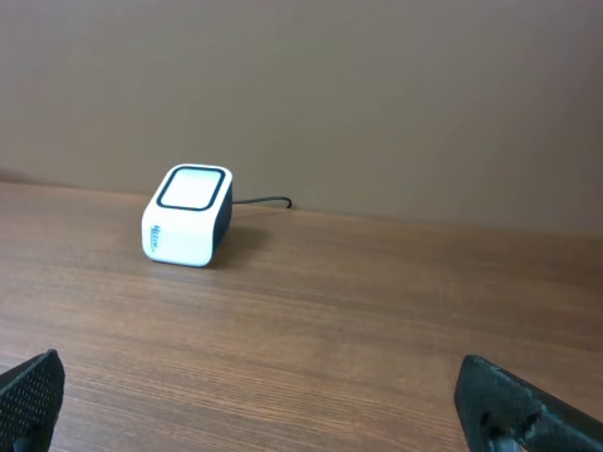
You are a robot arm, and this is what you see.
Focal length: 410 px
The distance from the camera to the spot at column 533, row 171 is 57.7 centimeters.
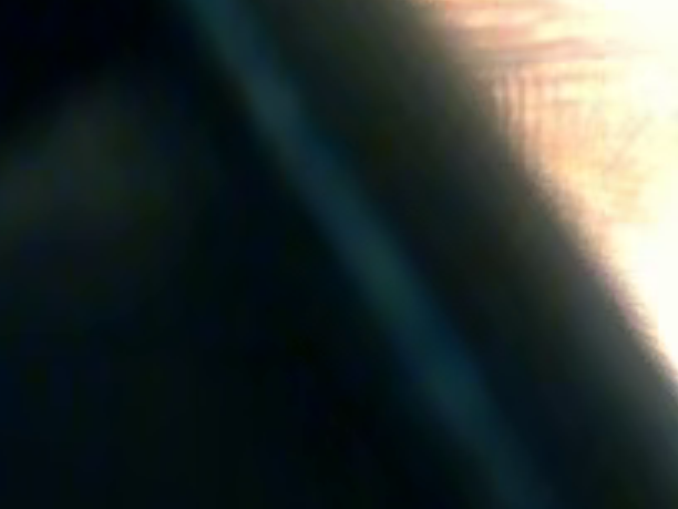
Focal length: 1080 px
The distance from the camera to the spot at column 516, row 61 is 50.8 centimeters.
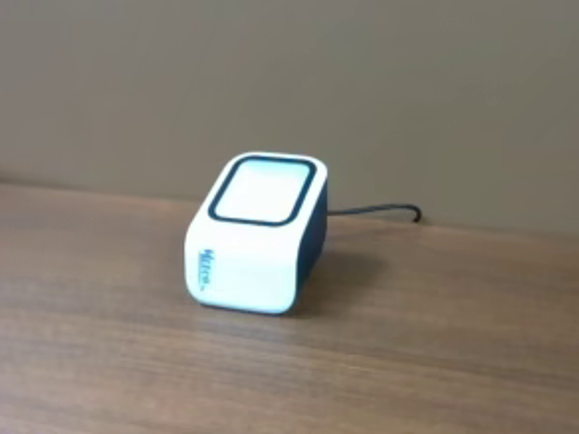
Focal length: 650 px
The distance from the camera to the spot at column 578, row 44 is 52.3 centimeters.
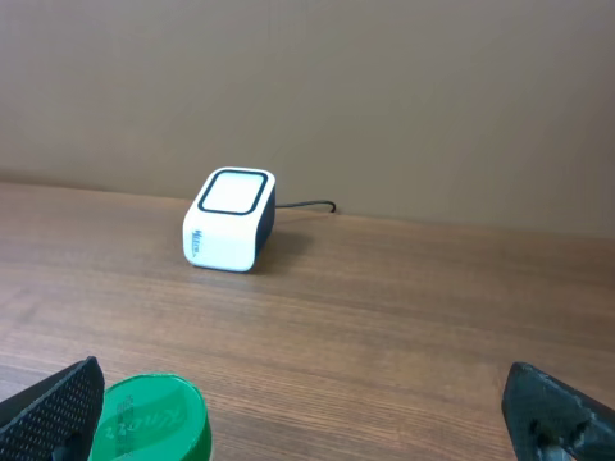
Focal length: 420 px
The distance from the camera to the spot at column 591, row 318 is 41.3 centimeters.
